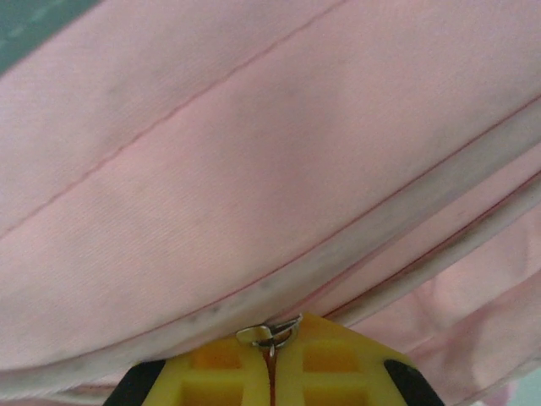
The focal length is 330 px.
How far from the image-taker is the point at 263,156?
61 mm

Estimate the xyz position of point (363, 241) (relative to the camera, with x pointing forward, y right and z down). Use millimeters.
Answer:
(66, 19, 8)

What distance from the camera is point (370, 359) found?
6.4 cm

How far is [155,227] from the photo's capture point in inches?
2.52

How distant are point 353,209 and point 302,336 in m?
0.030

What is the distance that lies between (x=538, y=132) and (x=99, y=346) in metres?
0.097

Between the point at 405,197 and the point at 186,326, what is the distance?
0.167 feet

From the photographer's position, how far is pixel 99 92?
5.6 centimetres

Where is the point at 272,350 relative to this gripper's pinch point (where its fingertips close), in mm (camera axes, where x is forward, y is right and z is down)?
(-26, -1, -3)

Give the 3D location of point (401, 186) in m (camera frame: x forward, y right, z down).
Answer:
(0.066, 0.026, -0.003)

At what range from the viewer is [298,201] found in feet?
0.213

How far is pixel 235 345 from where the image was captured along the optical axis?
0.070 meters

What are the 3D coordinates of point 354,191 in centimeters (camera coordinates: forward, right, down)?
(6.5, 1.7, -0.2)

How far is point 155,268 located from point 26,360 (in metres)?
0.035

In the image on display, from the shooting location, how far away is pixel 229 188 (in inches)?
2.47

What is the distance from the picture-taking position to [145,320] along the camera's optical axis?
0.226ft

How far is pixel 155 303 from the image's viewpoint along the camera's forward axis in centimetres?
6.8

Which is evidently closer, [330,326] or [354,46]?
[354,46]

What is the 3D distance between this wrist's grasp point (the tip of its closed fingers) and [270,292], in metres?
0.031

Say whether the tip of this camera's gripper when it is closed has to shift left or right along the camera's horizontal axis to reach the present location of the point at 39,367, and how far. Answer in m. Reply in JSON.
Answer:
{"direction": "left", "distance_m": 0.050}

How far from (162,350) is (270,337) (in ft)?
0.071
